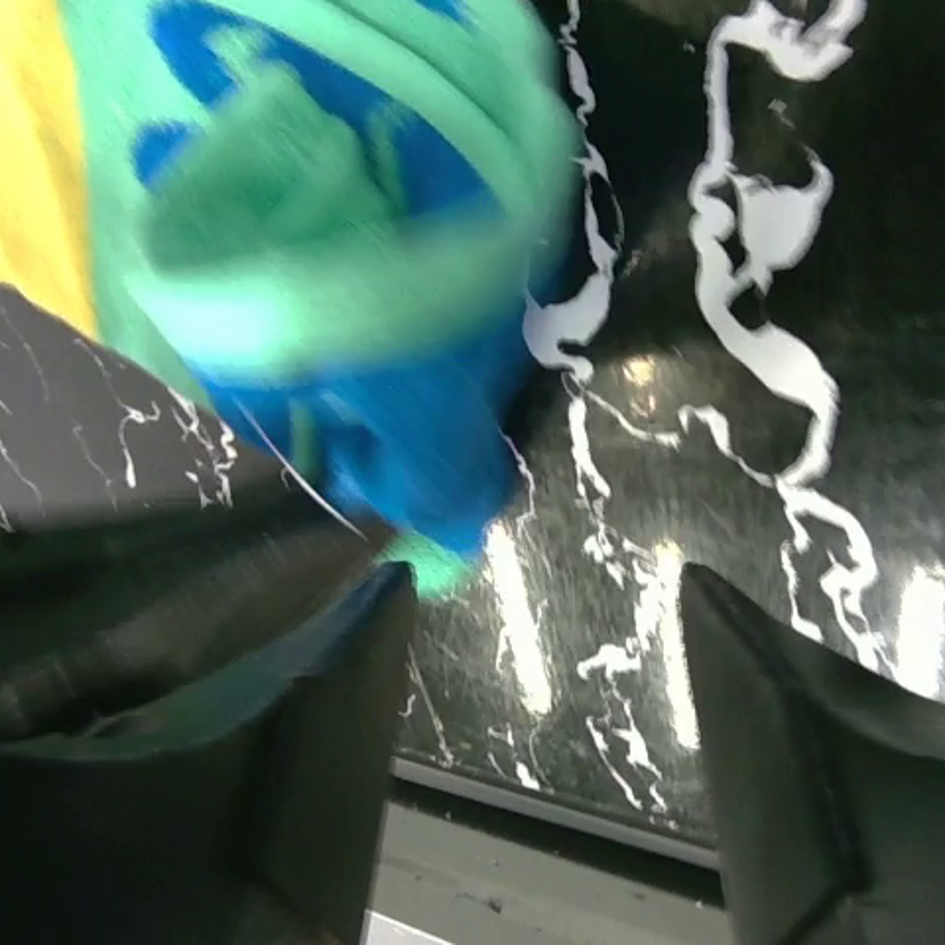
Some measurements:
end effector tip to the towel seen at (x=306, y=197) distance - 0.081 m
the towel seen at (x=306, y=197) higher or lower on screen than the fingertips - higher
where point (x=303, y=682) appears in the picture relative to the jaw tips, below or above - below
